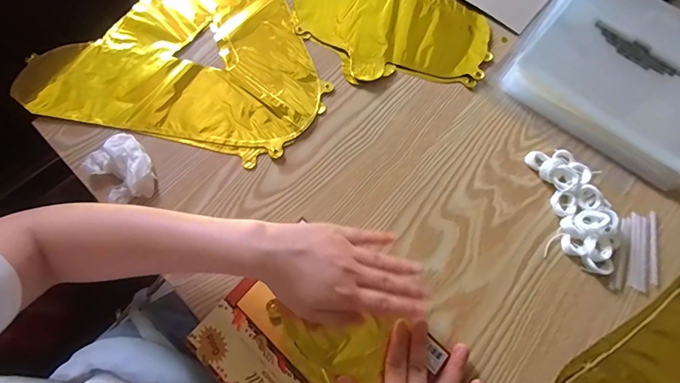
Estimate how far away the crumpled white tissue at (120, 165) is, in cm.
43.5
